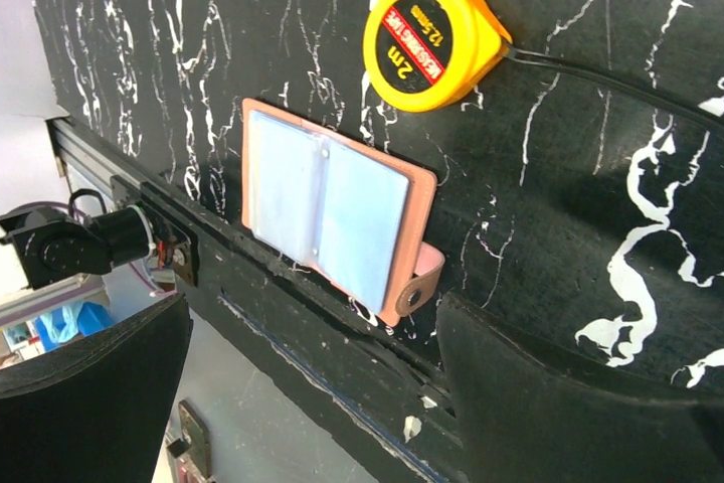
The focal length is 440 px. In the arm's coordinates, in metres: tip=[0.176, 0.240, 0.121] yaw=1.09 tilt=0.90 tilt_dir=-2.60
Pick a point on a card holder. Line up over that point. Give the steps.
Card holder: pixel (336, 196)
Where the gripper would land: (472, 217)
Offset right in the image ≈ -0.086 m
Offset up in the image ≈ -0.009 m (measured parallel to the ground, though from here the point appears above the landing spot)
Image right, in the arm's axes = (cos(yaw), sin(yaw)) = (cos(1.09), sin(1.09)) = (0.462, 0.887)
Image up, in the arm's axes = (-sin(yaw), cos(yaw)) = (-0.887, 0.462)
Move = offset right · image right + offset up · image up = -0.086 · (0.462, 0.887) + (-0.009) · (-0.887, 0.462) = (-0.032, -0.080) m
Target = tip + move = (0.176, 0.240) + (-0.032, -0.080) = (0.144, 0.160) m
Length of the move = √((-0.032)² + (-0.080)²) = 0.086 m
Already lined up (within 0.02 m)? 0.086 ≥ 0.02, so no
